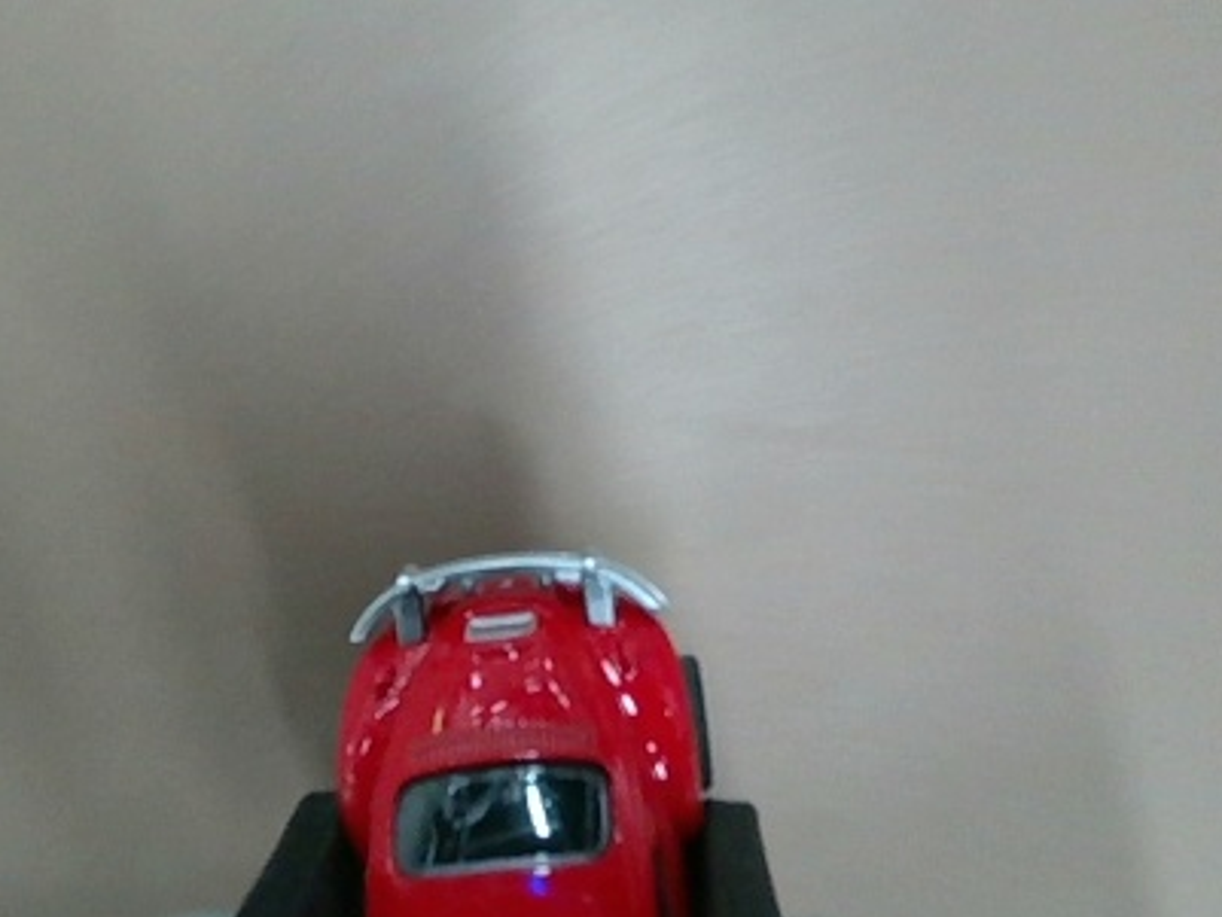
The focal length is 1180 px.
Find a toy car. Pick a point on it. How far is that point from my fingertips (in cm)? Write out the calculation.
Where the fingertips would meet: at (536, 869), depth ≈ 16.4 cm
Toy car: at (522, 772), depth ≈ 13.2 cm
Forward = object depth − fingertip depth = 13.2 − 16.4 = -3.2 cm
Right of the fingertips ≈ 0.1 cm
Down from the fingertips ≈ -2.3 cm
Total distance = √(forward² + right² + down²) = √((-3.2)² + 0.1² + (-2.3)²) = 3.9 cm
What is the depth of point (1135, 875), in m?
0.223
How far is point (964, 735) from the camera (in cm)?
21.6
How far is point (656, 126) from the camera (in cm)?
19.8
